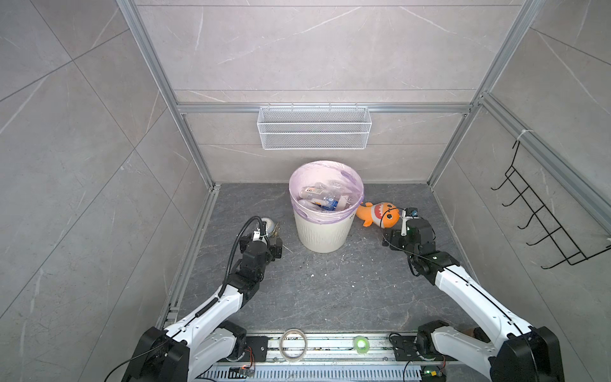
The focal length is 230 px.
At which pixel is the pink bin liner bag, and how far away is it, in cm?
(322, 192), 84.9 cm
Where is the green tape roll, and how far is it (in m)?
(361, 345), 0.767 m
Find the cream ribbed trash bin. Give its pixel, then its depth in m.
(316, 236), 0.864 m
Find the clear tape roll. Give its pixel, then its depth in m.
(293, 346), 0.770 m
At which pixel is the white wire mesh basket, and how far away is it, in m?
(290, 130), 0.952 m
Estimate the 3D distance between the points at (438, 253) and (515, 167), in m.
0.460
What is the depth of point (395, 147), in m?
1.096
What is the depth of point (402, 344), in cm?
75.7
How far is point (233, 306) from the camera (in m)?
0.567
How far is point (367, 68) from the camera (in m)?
0.832
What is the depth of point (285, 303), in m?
0.849
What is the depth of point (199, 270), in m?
0.932
